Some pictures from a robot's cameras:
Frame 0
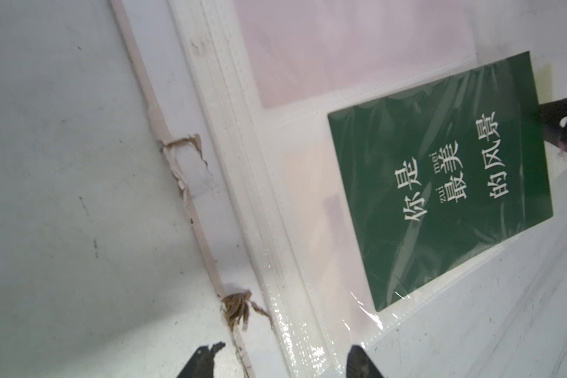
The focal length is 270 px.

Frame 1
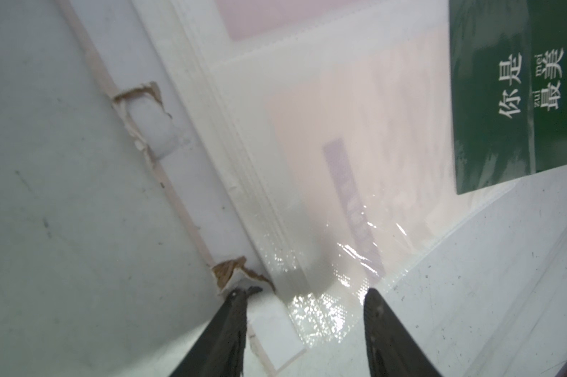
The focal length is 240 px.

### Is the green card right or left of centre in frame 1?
Right

